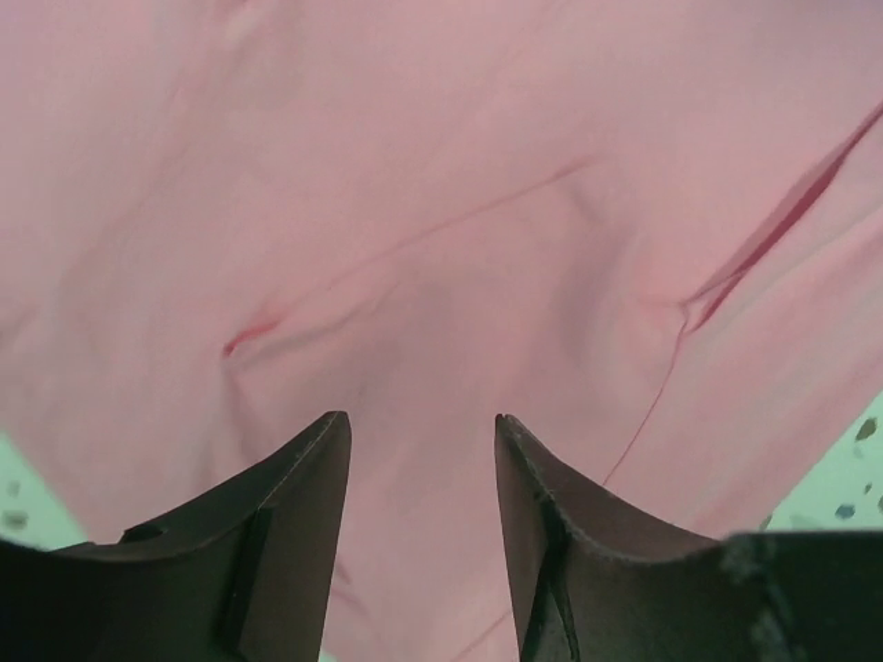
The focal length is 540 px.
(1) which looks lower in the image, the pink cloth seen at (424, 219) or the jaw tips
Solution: the jaw tips
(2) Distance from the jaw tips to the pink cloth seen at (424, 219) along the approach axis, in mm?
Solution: 110 millimetres
